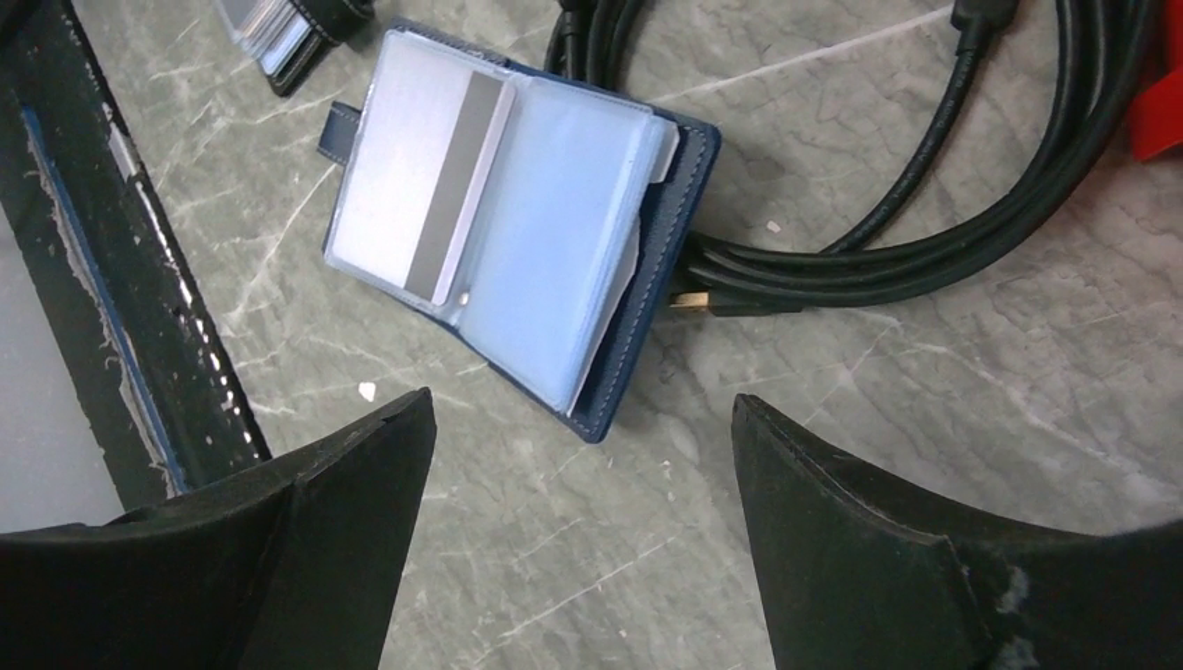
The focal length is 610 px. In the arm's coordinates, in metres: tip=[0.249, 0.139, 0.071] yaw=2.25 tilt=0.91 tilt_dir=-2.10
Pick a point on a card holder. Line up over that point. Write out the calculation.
Card holder: at (589, 189)
Spot straight below the gripper: (664, 380)
Error right in the image: about -0.014 m
Error up in the image: about 0.061 m
Image right, in the arm's axes = (cos(yaw), sin(yaw)) = (cos(2.25), sin(2.25)) = (-0.628, 0.778)
Image up, in the arm's axes = (-sin(yaw), cos(yaw)) = (-0.778, -0.628)
Move = error right * image right + error up * image up = -0.014 * (-0.628, 0.778) + 0.061 * (-0.778, -0.628) = (-0.039, -0.049) m
Target = tip + move = (0.249, 0.139) + (-0.039, -0.049) = (0.210, 0.090) m
Length of the move = sqrt((-0.039)^2 + (-0.049)^2) = 0.063 m
Lined up to begin with (within 0.02 m)? 0.063 >= 0.02, so no
